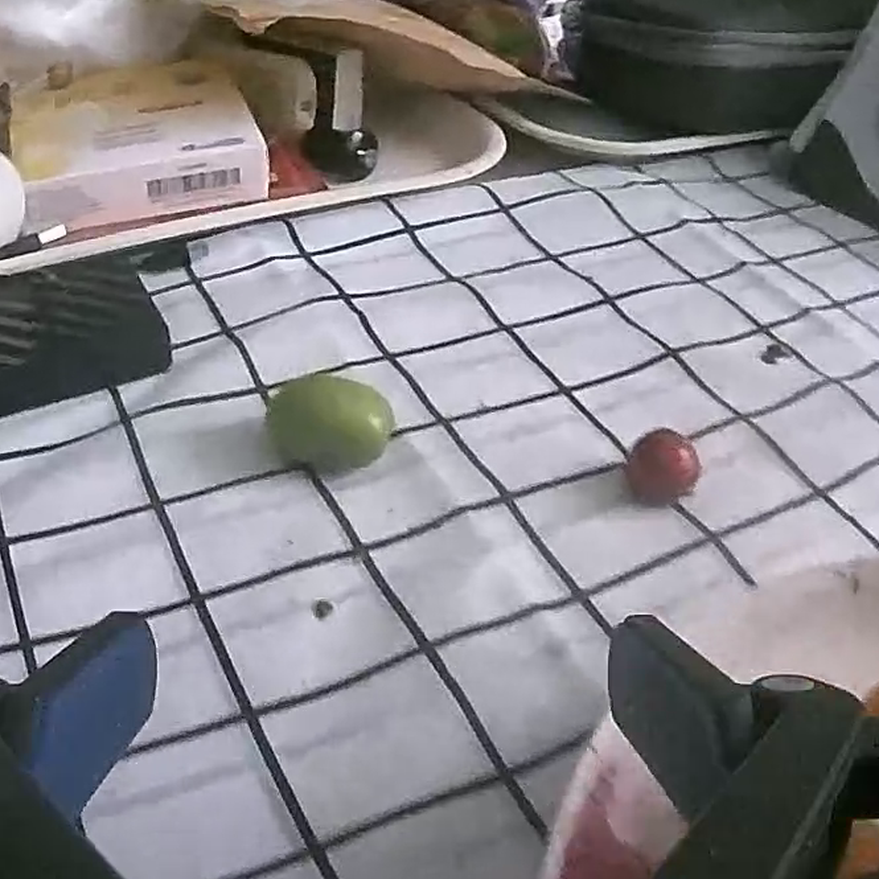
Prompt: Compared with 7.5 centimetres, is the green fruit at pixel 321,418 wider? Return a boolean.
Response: False

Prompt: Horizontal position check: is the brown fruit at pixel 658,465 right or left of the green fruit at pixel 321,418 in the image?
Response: right

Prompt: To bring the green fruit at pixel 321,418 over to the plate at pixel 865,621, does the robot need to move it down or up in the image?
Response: down

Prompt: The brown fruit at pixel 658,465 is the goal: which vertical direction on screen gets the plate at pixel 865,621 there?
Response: up

